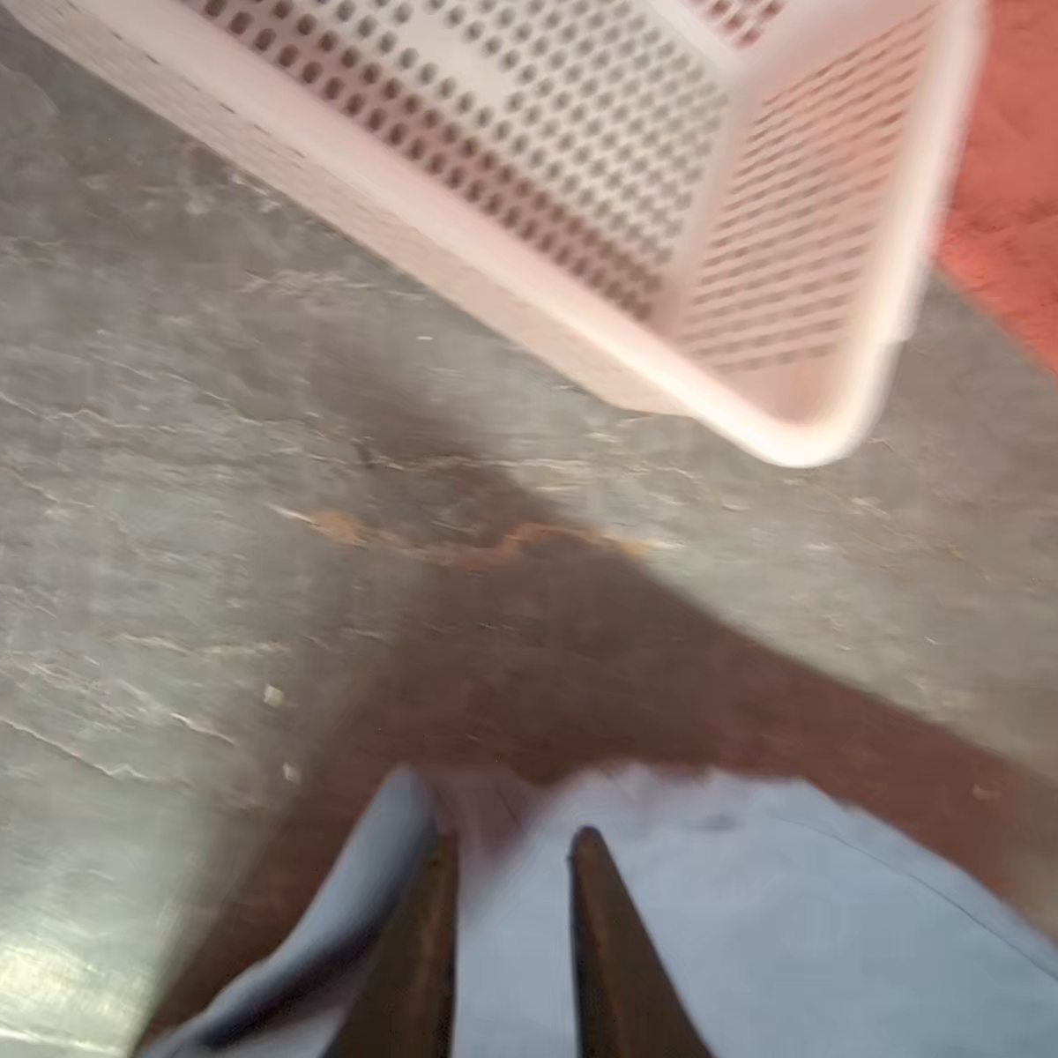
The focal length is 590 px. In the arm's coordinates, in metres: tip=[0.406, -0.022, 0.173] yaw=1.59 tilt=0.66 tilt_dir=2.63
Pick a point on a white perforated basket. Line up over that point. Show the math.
White perforated basket: at (659, 178)
Going straight down, the gripper lands at: (366, 697)
Gap right in the image: about 0.141 m
Gap up in the image: about 0.233 m
Image right, in the arm's axes = (cos(yaw), sin(yaw)) = (cos(1.59), sin(1.59)) = (-0.019, 1.000)
Image up, in the arm's axes = (-sin(yaw), cos(yaw)) = (-1.000, -0.019)
Move = gap right * image right + gap up * image up = 0.141 * (-0.019, 1.000) + 0.233 * (-1.000, -0.019) = (-0.236, 0.137) m
Target = tip + move = (0.406, -0.022) + (-0.236, 0.137) = (0.170, 0.115) m
Distance to move = sqrt((-0.236)^2 + 0.137^2) = 0.273 m
Lined up to begin with (within 0.02 m)? 0.273 >= 0.02, so no
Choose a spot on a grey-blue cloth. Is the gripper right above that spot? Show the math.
Grey-blue cloth: at (830, 942)
Going straight down, the gripper lands at: (366, 697)
Gap right in the image: about 0.228 m
Gap up in the image: about -0.126 m
Image right, in the arm's axes = (cos(yaw), sin(yaw)) = (cos(1.59), sin(1.59)) = (-0.019, 1.000)
Image up, in the arm's axes = (-sin(yaw), cos(yaw)) = (-1.000, -0.019)
Move = gap right * image right + gap up * image up = 0.228 * (-0.019, 1.000) + (-0.126) * (-1.000, -0.019) = (0.122, 0.230) m
Target = tip + move = (0.406, -0.022) + (0.122, 0.230) = (0.528, 0.208) m
Distance to move = sqrt(0.122^2 + 0.230^2) = 0.260 m
Lined up (within 0.02 m)? 0.260 >= 0.02, so no
